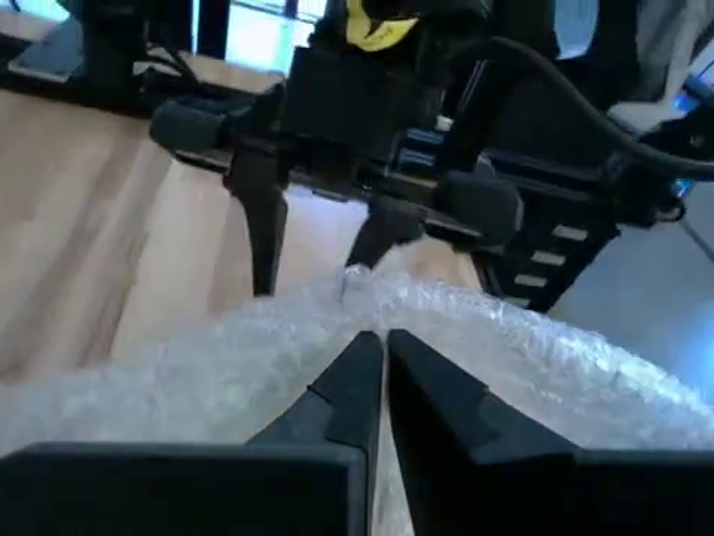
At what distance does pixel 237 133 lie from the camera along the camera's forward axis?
237 mm

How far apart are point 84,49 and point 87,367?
0.32m

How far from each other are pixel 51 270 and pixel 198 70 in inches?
14.71

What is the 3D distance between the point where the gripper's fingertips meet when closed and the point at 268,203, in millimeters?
154

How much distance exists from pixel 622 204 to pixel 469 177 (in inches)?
16.92

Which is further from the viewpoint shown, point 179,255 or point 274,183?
point 179,255

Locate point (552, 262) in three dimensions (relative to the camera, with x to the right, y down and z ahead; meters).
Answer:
(0.247, -0.006, 0.618)

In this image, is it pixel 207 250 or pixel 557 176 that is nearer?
pixel 207 250

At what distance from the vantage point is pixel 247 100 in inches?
21.66

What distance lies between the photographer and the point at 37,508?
0.03m

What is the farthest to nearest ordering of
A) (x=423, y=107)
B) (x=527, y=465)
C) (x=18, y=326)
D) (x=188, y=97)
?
(x=188, y=97) → (x=18, y=326) → (x=423, y=107) → (x=527, y=465)

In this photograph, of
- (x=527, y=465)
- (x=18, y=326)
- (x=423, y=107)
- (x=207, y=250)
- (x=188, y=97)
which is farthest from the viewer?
(x=188, y=97)

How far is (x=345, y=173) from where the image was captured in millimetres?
241

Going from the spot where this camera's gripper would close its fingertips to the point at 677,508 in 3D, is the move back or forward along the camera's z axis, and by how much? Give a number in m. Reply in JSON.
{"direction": "back", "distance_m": 0.073}

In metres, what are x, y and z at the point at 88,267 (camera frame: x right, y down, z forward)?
(-0.188, -0.001, 0.329)

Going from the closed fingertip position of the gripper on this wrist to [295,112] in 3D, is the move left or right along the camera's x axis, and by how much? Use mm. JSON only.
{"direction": "left", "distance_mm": 33}

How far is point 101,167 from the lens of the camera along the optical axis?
1.342 ft

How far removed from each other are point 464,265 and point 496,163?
0.19m

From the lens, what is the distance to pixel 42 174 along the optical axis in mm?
381

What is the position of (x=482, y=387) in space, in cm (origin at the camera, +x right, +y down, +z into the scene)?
(2.0, 1.9, 7.6)

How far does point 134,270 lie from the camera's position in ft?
1.12

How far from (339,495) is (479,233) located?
0.745ft

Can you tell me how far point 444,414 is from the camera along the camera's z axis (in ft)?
0.22

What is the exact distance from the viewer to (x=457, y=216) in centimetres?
24.5

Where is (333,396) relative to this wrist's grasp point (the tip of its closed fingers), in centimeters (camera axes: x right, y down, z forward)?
(-1.0, -0.1, -3.8)

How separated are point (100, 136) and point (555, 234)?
51.0cm

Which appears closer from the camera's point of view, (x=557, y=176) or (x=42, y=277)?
(x=42, y=277)
